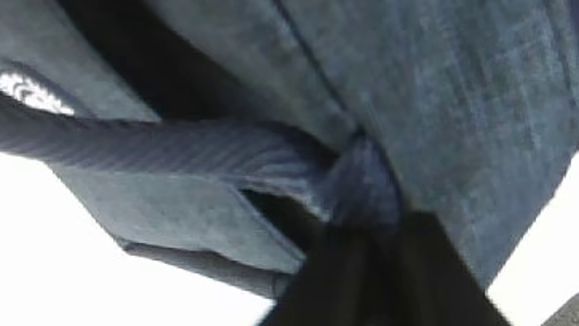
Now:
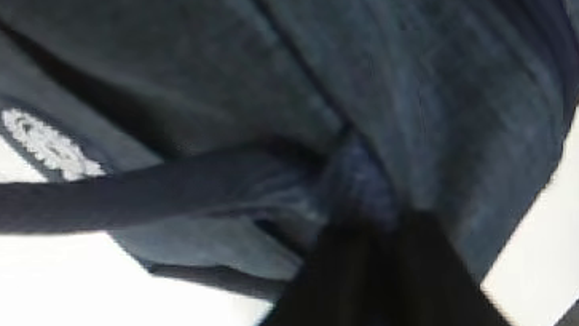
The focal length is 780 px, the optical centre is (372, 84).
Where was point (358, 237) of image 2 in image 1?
on the gripper
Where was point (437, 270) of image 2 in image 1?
on the gripper
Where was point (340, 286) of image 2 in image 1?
on the gripper
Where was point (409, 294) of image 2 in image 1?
on the gripper
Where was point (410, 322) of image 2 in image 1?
on the gripper
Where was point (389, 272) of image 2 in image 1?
on the gripper
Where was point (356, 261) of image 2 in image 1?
on the gripper
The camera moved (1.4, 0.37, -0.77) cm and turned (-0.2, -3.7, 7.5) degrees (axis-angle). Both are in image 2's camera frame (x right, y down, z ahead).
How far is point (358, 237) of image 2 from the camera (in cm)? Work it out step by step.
In image 1: it moves with the camera, so can't triangulate
Depth ≈ 11.2 cm
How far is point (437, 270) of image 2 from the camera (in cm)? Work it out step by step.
In image 1: it moves with the camera, so can't triangulate
Depth ≈ 10.0 cm
